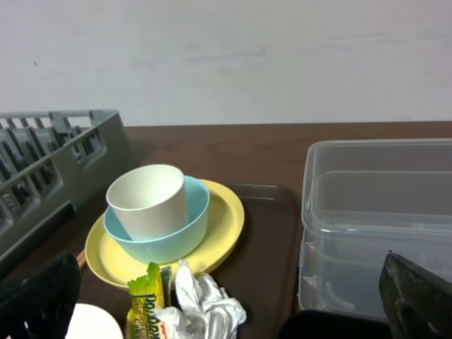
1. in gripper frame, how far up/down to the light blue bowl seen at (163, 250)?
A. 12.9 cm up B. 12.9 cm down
B. 12.9 cm down
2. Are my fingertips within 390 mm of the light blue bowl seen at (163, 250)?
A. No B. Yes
B. Yes
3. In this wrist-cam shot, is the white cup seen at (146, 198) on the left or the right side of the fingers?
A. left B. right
A. left
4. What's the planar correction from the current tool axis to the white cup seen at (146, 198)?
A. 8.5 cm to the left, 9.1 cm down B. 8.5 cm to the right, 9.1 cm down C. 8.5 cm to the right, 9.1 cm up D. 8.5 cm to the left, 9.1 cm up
A. 8.5 cm to the left, 9.1 cm down
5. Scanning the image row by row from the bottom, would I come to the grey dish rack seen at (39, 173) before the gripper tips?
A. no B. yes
A. no
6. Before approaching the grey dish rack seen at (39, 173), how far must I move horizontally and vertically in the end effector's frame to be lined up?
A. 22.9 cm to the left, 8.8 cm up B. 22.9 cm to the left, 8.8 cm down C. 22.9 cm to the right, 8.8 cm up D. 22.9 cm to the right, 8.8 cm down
B. 22.9 cm to the left, 8.8 cm down
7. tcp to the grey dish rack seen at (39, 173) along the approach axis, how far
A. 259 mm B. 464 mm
A. 259 mm
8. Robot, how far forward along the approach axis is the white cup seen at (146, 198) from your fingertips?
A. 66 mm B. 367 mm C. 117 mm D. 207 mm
D. 207 mm
